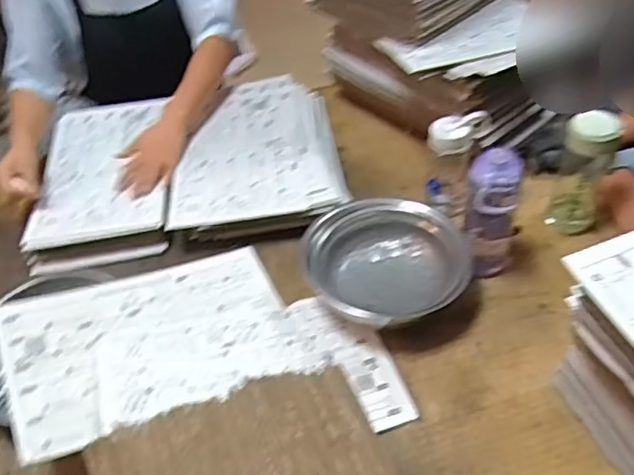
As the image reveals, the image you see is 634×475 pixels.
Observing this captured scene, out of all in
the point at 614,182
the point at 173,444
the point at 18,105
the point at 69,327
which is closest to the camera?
the point at 173,444

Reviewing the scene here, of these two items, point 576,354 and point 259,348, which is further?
point 259,348

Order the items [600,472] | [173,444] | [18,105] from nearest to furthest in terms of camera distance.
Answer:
[173,444], [600,472], [18,105]

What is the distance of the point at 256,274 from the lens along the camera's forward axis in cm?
96.8

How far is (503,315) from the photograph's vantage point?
2.997ft

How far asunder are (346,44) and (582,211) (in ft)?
1.87

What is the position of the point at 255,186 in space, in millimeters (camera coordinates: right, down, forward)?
(-111, -91, 1070)

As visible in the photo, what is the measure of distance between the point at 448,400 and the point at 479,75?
1.644 ft

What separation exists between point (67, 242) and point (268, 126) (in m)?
0.44

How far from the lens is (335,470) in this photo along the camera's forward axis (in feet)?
1.67

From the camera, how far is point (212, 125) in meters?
1.21

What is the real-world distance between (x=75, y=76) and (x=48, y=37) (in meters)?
0.10

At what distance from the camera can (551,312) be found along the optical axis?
927mm

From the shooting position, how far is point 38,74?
50.84 inches

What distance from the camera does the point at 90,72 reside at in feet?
4.42

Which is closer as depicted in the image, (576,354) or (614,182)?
(576,354)

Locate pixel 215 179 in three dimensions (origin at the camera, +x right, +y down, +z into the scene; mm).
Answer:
(-184, -106, 1089)

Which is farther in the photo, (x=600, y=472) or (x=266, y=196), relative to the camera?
(x=266, y=196)

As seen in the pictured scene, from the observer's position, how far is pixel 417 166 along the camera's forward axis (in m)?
1.09

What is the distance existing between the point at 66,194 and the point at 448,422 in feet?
2.60

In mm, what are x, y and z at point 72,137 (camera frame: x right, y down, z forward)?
(-512, -210, 1245)

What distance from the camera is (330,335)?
0.89 meters

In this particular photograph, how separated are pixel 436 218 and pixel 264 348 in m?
0.33
